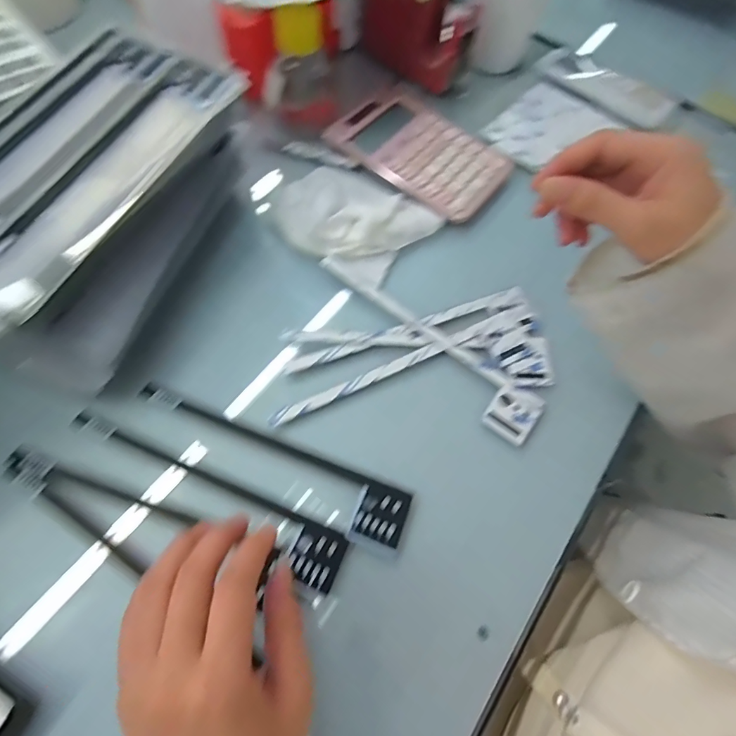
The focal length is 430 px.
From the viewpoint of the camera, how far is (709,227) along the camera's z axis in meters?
0.24

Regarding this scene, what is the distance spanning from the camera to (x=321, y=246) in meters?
0.39

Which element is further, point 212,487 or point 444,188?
point 444,188

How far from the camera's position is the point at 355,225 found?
401 mm

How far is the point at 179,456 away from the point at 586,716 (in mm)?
311

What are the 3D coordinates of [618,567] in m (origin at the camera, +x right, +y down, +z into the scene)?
(0.191, 0.152, 0.330)

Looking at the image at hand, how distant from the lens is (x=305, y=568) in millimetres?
289

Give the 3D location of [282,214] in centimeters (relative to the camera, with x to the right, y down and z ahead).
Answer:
(-7.8, -14.0, 39.6)

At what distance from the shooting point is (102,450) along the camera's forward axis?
1.038 ft

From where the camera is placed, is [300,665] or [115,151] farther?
[115,151]

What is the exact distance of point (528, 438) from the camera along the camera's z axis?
34.0cm

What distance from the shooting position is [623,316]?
287 millimetres

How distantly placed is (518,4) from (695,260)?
1.395 feet

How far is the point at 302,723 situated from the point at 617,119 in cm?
63.8

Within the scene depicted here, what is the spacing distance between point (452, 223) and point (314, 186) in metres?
0.14

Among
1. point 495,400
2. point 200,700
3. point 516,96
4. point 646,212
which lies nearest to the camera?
point 200,700

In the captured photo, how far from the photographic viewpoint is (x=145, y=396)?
1.102 feet

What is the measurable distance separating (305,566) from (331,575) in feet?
0.06

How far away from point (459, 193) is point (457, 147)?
61 mm

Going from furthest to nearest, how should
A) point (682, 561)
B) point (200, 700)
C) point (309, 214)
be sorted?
point (309, 214) > point (682, 561) > point (200, 700)

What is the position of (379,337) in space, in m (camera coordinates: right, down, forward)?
(0.010, -0.026, 0.370)

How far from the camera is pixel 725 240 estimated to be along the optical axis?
0.807 ft

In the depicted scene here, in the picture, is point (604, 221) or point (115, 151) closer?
point (604, 221)
